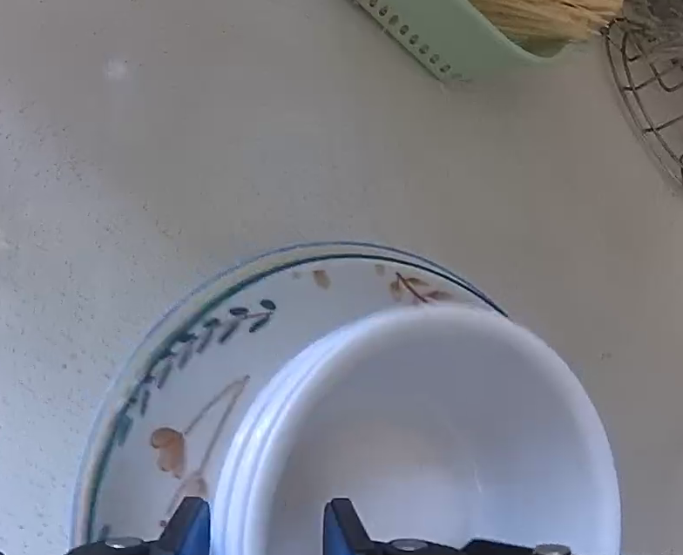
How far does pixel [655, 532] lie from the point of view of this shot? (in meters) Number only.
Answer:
0.322
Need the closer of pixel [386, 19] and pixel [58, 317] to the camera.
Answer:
pixel [58, 317]
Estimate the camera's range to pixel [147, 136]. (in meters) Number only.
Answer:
0.245
